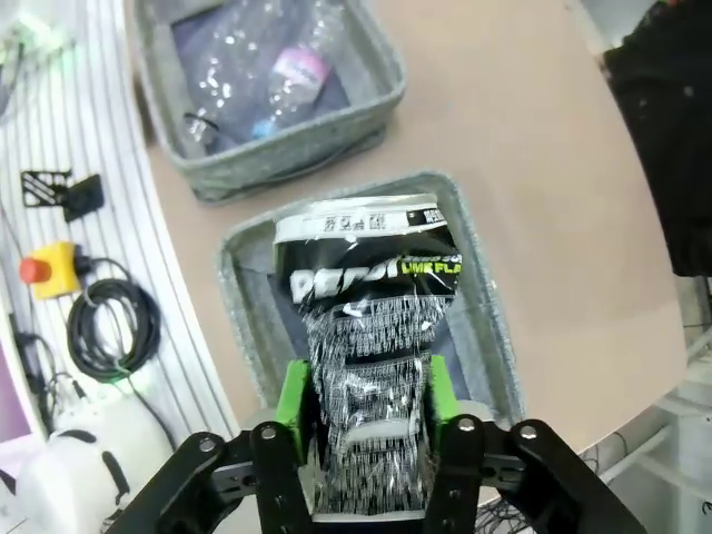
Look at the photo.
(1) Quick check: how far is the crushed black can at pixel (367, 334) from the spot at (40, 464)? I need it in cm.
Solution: 41.4 centimeters
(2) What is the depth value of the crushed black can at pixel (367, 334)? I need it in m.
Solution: 0.121 meters
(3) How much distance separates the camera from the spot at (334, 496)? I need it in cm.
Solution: 10.9 centimeters
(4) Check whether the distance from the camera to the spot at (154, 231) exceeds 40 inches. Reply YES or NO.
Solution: NO
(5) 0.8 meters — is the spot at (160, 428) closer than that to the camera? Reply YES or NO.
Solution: YES
